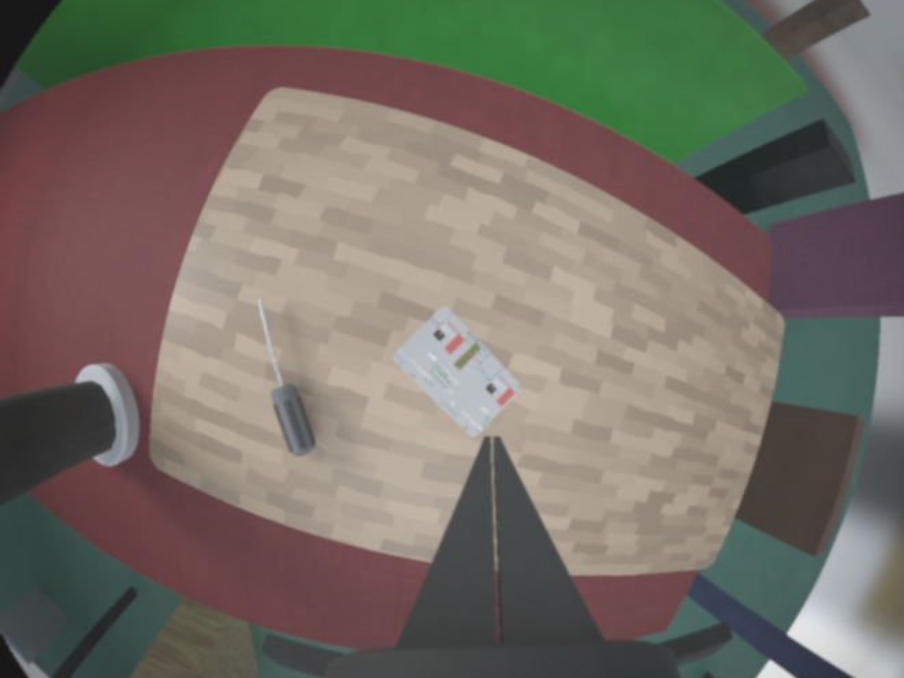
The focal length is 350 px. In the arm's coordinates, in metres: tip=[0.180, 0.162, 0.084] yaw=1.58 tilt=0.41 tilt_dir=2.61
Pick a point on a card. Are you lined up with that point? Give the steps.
Card: at (457, 372)
Spot straight below the gripper: (453, 403)
Gap right in the picture ≈ 0.003 m
Gap up in the picture ≈ 0.023 m
Picture right, in the arm's axes = (cos(yaw), sin(yaw)) = (cos(1.58), sin(1.58)) = (-0.009, 1.000)
Picture up, in the arm's axes = (-sin(yaw), cos(yaw)) = (-1.000, -0.009)
Move = gap right × picture right + gap up × picture up = 0.003 × (-0.009, 1.000) + 0.023 × (-1.000, -0.009) = (-0.023, 0.003) m
New position = tip + move = (0.180, 0.162) + (-0.023, 0.003) = (0.157, 0.165) m
Length of the move = √((-0.023)² + 0.003²) = 0.023 m
Lined up (within 0.02 m)? 0.023 ≥ 0.02, so no
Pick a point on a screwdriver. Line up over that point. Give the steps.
Screwdriver: at (289, 408)
Spot straight below the gripper: (453, 403)
Gap right in the picture ≈ -0.116 m
Gap up in the picture ≈ 0.003 m
Picture right, in the arm's axes = (cos(yaw), sin(yaw)) = (cos(1.58), sin(1.58)) = (-0.009, 1.000)
Picture up, in the arm's axes = (-sin(yaw), cos(yaw)) = (-1.000, -0.009)
Move = gap right × picture right + gap up × picture up = -0.116 × (-0.009, 1.000) + 0.003 × (-1.000, -0.009) = (-0.002, -0.116) m
New position = tip + move = (0.180, 0.162) + (-0.002, -0.116) = (0.178, 0.046) m
Length of the move = √((-0.002)² + (-0.116)²) = 0.116 m
Already lined up (within 0.02 m)? 0.116 ≥ 0.02, so no
